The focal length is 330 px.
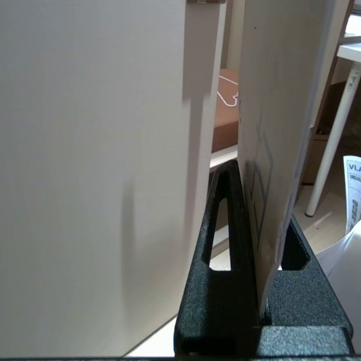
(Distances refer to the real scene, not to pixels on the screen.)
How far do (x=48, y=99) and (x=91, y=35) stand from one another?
103 mm

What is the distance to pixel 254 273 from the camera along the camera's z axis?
0.085 metres

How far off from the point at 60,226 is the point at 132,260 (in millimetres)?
221

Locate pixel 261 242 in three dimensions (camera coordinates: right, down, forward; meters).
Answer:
(0.022, 0.017, 0.086)

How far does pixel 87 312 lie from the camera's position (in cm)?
71.0

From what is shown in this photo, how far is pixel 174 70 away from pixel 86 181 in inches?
9.68

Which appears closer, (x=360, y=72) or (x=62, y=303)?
(x=62, y=303)

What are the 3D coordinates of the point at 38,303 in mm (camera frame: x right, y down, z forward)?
(-253, 220, 606)

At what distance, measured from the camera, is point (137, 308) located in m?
0.837

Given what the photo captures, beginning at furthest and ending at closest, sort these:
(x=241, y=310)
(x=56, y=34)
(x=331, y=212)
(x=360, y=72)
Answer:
(x=331, y=212), (x=360, y=72), (x=56, y=34), (x=241, y=310)

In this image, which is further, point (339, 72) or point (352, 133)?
point (352, 133)

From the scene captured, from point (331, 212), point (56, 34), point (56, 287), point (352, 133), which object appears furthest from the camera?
point (352, 133)

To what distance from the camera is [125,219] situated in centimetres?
66.7

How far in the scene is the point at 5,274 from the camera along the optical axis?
53.6cm

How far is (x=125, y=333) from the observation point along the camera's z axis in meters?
0.850

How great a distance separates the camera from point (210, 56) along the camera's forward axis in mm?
613

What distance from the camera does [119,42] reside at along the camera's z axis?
487 millimetres

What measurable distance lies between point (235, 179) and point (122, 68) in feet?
1.436

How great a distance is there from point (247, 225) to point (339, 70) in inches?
46.60

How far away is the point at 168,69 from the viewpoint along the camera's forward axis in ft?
1.887

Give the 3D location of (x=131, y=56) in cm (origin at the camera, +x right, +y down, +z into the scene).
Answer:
(-7.4, -19.0, 51.1)

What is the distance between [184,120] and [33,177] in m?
0.301

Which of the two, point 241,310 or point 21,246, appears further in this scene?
point 21,246
